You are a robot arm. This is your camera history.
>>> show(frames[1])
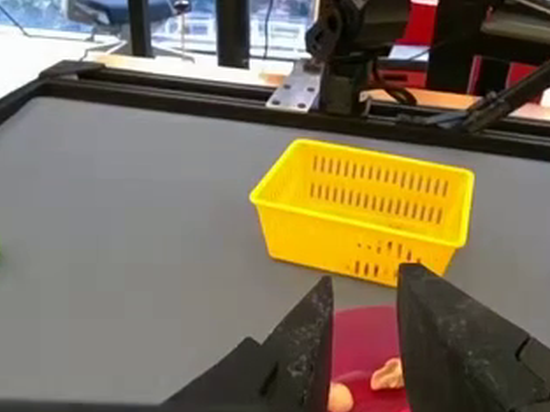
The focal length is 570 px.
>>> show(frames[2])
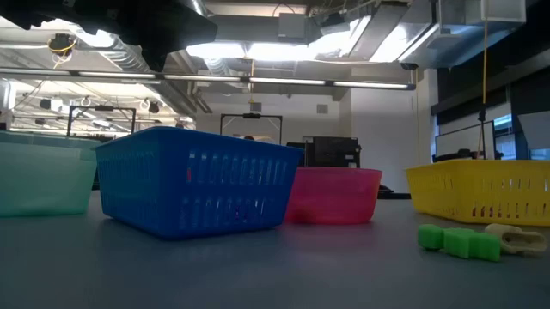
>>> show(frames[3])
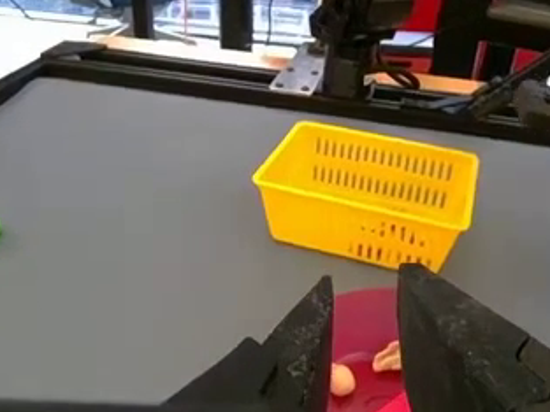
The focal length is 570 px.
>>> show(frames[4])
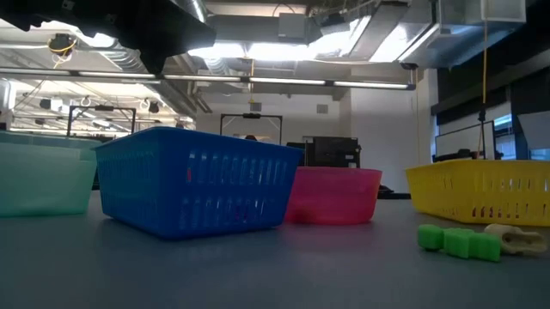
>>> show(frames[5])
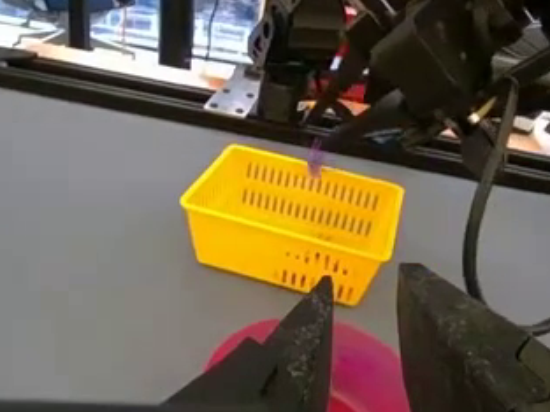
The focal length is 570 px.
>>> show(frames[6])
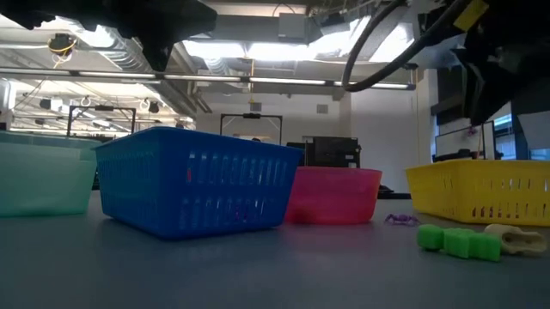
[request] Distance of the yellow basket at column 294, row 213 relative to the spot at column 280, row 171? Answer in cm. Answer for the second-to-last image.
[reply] 4.0 cm
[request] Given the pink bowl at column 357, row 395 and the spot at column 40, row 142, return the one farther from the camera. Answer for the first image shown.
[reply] the spot at column 40, row 142
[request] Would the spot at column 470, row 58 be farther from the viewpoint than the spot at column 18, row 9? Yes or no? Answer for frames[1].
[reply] no
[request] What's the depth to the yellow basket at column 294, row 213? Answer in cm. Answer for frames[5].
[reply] 51.0 cm
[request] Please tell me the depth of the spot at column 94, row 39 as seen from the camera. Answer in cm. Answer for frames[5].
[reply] 290.7 cm
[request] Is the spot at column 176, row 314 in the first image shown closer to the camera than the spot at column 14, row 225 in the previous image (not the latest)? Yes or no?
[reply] yes
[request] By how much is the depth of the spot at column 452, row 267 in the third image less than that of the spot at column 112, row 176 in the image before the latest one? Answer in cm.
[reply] 11.3 cm
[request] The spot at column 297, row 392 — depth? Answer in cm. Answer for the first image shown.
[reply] 6.0 cm
